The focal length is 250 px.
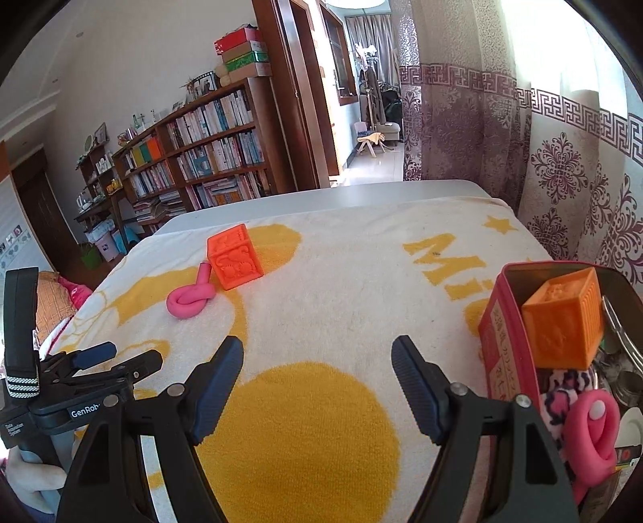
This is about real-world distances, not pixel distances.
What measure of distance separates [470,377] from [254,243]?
31.7cm

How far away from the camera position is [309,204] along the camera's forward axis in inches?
17.59

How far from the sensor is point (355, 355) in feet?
0.594

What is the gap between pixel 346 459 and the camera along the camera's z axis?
11.9 cm

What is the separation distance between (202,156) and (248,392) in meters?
1.621

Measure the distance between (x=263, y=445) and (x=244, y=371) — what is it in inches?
2.68

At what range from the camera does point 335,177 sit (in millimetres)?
2518

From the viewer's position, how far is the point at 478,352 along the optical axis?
152mm

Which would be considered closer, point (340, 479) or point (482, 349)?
point (340, 479)

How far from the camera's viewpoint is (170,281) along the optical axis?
32.4 centimetres

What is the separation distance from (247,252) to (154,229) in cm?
224.2

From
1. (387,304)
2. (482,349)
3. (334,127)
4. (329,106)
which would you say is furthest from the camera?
(334,127)

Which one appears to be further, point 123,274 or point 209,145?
point 209,145

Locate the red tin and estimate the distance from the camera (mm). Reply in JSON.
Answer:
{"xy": [502, 342], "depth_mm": 117}

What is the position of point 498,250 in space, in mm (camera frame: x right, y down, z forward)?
(220, -30, 237)

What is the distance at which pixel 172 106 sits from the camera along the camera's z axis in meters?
1.240

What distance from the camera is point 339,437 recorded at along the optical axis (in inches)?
5.21

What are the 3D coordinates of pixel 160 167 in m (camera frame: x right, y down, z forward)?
(-1.196, -0.820, 1.495)
